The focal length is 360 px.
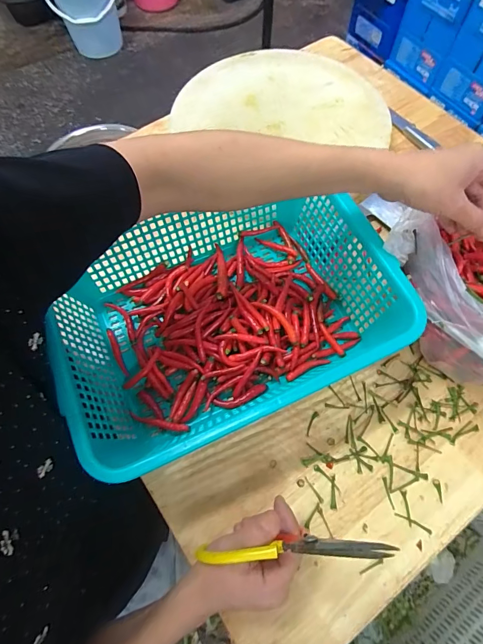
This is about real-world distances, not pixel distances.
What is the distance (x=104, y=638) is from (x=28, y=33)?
9.235 feet

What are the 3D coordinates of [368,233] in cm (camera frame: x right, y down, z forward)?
(15.0, -10.4, 42.3)

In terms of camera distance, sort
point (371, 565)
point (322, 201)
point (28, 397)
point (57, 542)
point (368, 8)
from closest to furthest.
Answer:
point (28, 397)
point (57, 542)
point (371, 565)
point (322, 201)
point (368, 8)

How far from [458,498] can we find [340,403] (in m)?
0.168

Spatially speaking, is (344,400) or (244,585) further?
(344,400)

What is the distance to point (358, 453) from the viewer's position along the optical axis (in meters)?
0.436

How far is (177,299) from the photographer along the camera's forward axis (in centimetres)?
49.2

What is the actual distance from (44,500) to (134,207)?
268mm

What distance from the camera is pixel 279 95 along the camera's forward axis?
636mm

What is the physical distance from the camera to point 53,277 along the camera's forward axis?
308 millimetres

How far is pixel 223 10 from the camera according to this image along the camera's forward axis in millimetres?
2141

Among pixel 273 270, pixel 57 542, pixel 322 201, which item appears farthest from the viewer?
pixel 273 270

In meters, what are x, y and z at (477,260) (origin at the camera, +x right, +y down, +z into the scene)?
(0.288, -0.075, 0.438)

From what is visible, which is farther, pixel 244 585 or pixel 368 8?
pixel 368 8

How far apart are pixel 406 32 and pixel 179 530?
66.14 inches

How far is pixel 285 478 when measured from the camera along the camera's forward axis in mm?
430

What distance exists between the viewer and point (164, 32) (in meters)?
2.070

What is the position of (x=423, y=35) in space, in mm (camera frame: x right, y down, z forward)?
(633, -995, 1245)

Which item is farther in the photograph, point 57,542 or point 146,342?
point 146,342

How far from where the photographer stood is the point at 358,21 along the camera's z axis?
4.633 ft

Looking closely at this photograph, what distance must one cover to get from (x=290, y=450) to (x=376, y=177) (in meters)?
0.323

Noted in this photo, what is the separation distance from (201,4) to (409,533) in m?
2.763

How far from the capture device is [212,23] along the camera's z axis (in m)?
2.105
